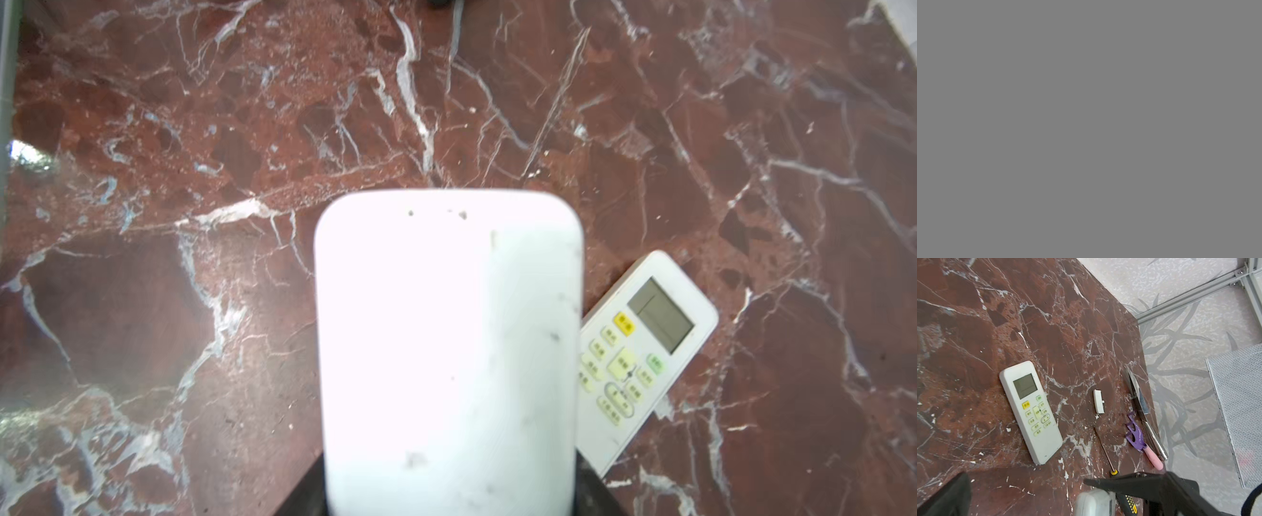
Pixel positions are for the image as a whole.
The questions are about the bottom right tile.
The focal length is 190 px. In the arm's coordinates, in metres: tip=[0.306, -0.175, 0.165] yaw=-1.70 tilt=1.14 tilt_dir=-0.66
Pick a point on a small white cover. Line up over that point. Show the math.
Small white cover: pixel (1099, 401)
Going straight down, the gripper lands at: (944, 478)
Offset right in the picture ≈ 0.282 m
Offset up in the picture ≈ 0.136 m
Picture right, in the arm's axes = (cos(yaw), sin(yaw)) = (cos(-1.70), sin(-1.70)) = (-0.129, -0.992)
Picture up, in the arm's axes = (-sin(yaw), cos(yaw)) = (0.992, -0.129)
Move = offset right * picture right + offset up * picture up = 0.282 * (-0.129, -0.992) + 0.136 * (0.992, -0.129) = (0.099, -0.297) m
Target = tip + move = (0.306, -0.175) + (0.099, -0.297) = (0.405, -0.472) m
Length of the move = sqrt(0.099^2 + (-0.297)^2) = 0.313 m
Already lined up (within 0.02 m)? 0.313 >= 0.02, so no
